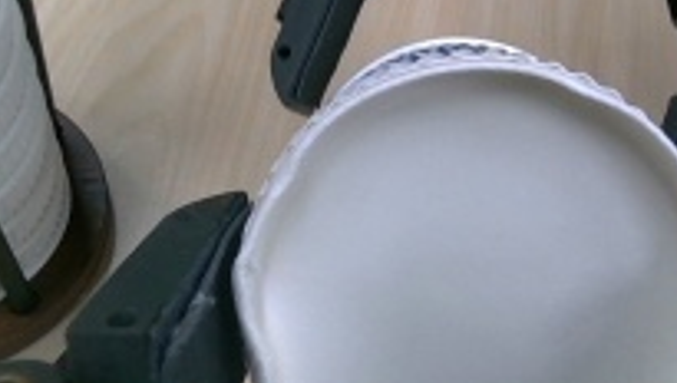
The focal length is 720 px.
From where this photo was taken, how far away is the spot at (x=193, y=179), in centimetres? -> ~27.6 cm
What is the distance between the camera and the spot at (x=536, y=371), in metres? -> ~0.085 m
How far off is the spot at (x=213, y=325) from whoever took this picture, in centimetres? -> ~8.3 cm
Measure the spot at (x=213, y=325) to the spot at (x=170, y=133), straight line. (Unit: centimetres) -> ~21.2 cm
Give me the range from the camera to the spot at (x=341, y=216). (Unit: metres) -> ~0.085 m
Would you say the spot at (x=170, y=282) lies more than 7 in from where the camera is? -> no
